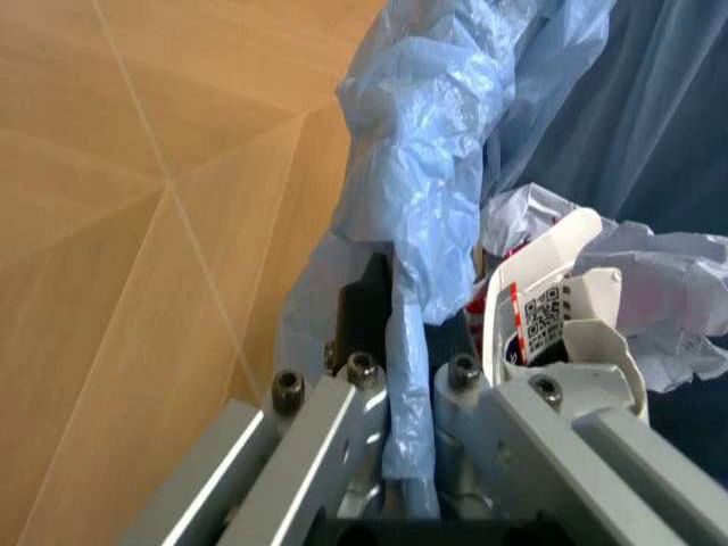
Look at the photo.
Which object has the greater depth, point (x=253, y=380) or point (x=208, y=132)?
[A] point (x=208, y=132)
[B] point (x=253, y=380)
A
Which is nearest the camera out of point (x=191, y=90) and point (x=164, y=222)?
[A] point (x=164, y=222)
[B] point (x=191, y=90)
A
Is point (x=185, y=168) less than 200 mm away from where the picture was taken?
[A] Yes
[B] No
B
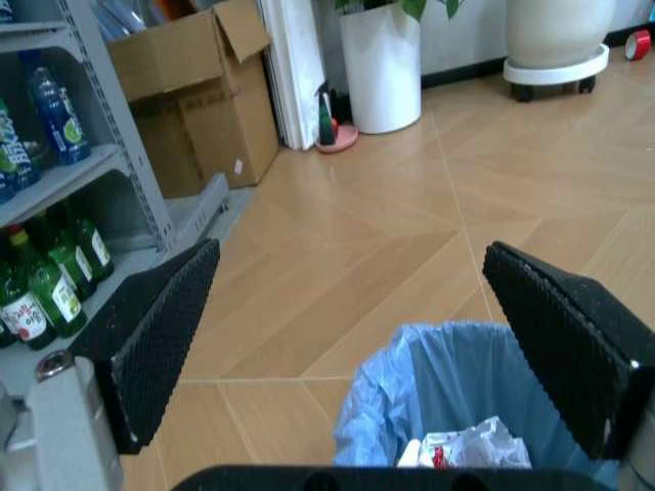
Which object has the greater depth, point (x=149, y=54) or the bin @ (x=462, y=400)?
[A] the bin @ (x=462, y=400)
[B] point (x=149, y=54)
B
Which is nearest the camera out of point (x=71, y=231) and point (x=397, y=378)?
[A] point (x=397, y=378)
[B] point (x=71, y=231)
A
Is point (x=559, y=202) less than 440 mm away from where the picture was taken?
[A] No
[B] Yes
A
